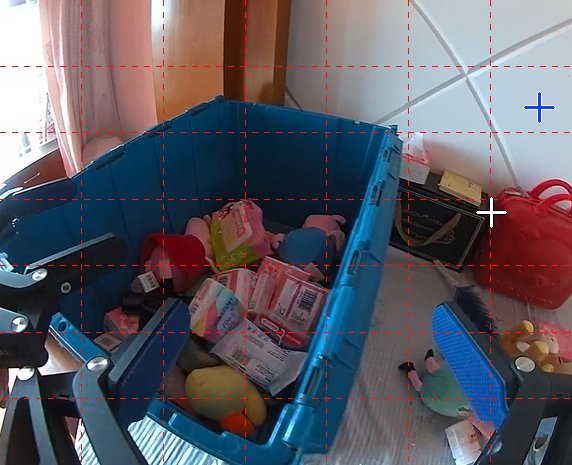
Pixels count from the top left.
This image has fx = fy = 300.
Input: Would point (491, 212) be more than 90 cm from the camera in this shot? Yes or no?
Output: no
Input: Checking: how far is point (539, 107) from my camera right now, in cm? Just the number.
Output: 42.2
